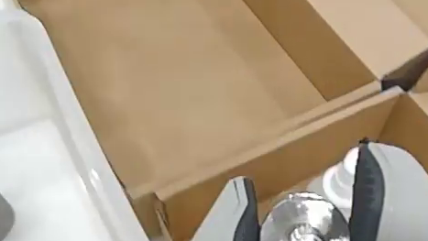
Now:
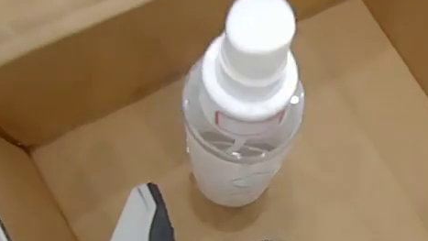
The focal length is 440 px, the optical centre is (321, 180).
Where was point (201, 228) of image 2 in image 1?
out of view
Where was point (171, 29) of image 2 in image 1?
[272, 169]
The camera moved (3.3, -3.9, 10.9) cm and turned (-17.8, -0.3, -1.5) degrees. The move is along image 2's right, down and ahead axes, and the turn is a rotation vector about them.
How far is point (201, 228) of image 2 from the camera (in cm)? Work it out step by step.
Match in image 1: out of view, so can't triangulate
Depth by eye ≈ 21.7 cm
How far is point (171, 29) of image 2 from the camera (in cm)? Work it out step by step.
Match in image 1: (272, 169)
Lens distortion: small
Without the rotation = (272, 169) rotated by (17.8, 0.3, 1.5) degrees = (274, 25)
Shift in x = 274 - 171 = 103 px
Pixels from centre = 274 - 321 = -47 px
Depth = (focal length * move right - pixels from centre * move ahead) / shift = (440 * 3.3 - (-47) * 10.9) / 103 = (1452 - (-512.3)) / 103 = 1964.3 / 103 = 19.1 cm
